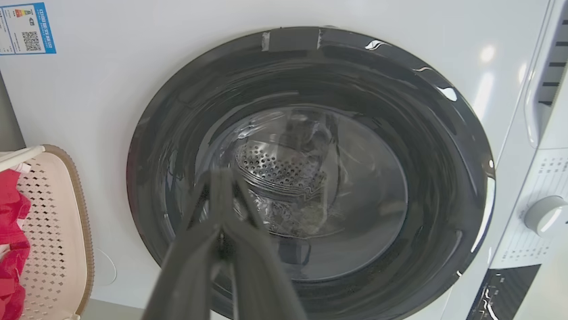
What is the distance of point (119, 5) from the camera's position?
0.393 metres

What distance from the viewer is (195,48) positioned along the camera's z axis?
1.385 ft

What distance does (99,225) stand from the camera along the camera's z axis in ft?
1.815

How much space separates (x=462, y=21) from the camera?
38.5 cm

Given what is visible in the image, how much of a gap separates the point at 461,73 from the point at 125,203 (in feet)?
1.690

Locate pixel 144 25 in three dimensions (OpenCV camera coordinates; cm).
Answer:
(-18.1, -17.8, 40.7)

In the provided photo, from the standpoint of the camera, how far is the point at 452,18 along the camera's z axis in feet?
1.258

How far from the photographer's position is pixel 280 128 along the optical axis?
0.494m

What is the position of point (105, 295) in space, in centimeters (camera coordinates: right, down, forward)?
(-36.4, 28.1, 63.3)

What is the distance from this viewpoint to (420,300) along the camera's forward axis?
0.523 metres

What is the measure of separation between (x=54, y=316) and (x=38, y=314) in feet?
0.080

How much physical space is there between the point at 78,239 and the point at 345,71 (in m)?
0.476

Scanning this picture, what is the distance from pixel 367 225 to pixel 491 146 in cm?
19.0

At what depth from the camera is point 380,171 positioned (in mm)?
503

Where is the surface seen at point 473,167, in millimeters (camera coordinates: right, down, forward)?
(229, 9, 442)

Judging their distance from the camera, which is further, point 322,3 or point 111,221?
point 111,221

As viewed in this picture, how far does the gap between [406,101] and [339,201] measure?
178 millimetres

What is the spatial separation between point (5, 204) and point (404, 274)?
604 millimetres

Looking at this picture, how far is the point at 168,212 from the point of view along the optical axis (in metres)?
0.517
